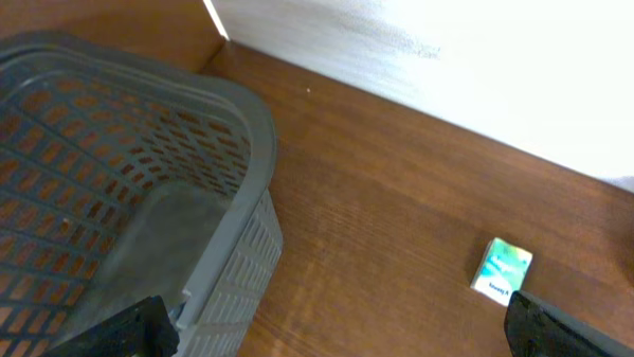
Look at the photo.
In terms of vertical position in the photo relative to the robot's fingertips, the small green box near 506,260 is further up.
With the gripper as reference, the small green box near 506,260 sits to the right.
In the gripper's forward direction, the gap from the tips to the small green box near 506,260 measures 11.9 inches.
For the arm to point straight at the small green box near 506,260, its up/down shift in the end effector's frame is 8.4 inches down.
